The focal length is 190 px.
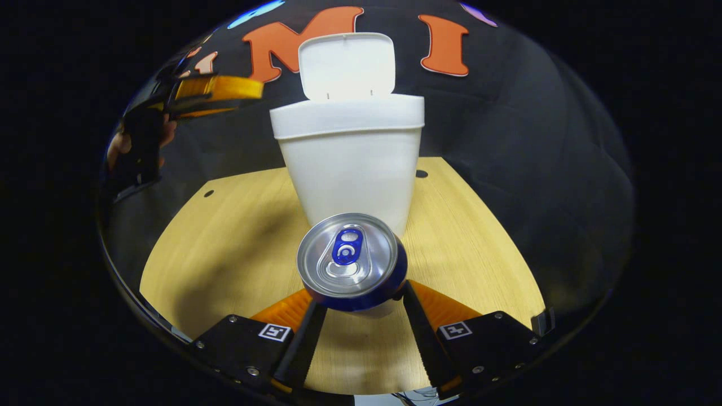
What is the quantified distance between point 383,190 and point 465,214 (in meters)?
0.234

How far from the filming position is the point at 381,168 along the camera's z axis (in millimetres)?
200

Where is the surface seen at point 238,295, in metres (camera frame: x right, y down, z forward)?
(-0.204, 0.164, 0.210)

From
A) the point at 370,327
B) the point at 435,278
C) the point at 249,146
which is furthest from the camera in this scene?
the point at 249,146

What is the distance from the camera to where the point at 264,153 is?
53.0 centimetres

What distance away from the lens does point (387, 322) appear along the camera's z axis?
18.8 cm

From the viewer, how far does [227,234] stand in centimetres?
32.1

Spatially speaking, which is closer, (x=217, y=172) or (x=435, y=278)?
(x=435, y=278)

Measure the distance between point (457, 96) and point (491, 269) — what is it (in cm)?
51.6

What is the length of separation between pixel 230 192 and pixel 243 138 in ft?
0.678

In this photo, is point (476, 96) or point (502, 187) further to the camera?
point (502, 187)

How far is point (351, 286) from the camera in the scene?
0.284 ft

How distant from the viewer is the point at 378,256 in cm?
9.5

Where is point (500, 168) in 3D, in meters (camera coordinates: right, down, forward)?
(0.490, -0.157, 0.486)

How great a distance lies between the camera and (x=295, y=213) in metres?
0.370

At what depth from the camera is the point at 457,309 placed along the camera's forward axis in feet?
0.276

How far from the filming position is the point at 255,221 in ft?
1.165

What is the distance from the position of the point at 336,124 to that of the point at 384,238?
132mm

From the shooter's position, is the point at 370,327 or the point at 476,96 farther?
the point at 476,96

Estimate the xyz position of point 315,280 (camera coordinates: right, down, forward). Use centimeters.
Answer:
(-2.6, 4.6, 9.1)

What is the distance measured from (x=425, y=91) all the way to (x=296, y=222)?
506 millimetres

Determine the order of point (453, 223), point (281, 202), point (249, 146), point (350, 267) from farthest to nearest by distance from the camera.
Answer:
1. point (249, 146)
2. point (281, 202)
3. point (453, 223)
4. point (350, 267)

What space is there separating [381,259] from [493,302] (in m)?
0.249
